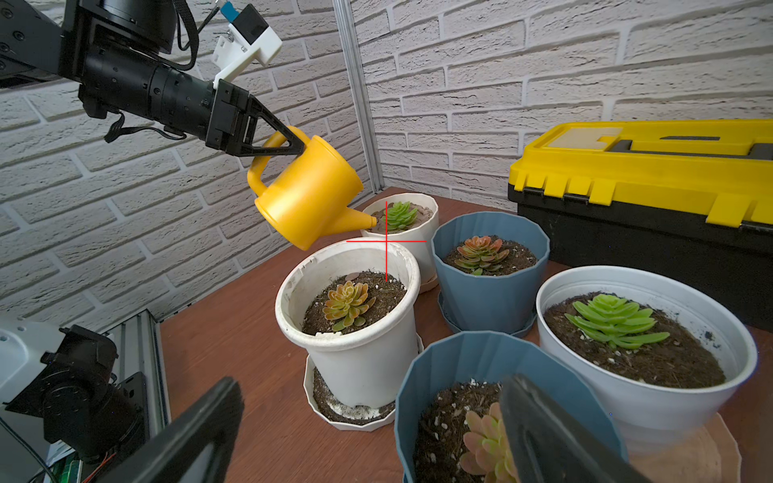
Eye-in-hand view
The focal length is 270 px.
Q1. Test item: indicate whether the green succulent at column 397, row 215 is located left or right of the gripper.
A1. Right!

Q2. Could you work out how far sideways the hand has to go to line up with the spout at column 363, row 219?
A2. Estimate: 0.7 in to the left.

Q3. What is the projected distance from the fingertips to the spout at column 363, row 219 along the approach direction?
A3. Estimated 11.8 in.

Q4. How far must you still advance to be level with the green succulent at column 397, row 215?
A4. It's 14.2 in.

